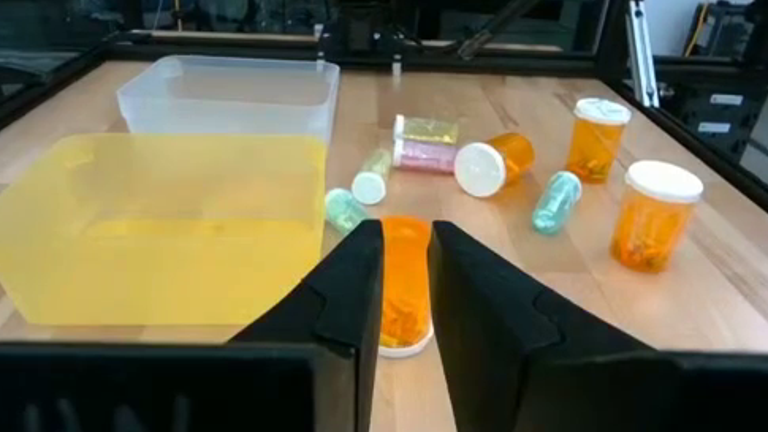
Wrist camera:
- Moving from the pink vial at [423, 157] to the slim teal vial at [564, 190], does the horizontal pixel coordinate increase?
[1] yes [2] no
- [1] yes
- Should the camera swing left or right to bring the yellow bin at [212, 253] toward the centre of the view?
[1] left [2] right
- [1] left
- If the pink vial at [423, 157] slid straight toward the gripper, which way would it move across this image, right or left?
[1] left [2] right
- [1] left
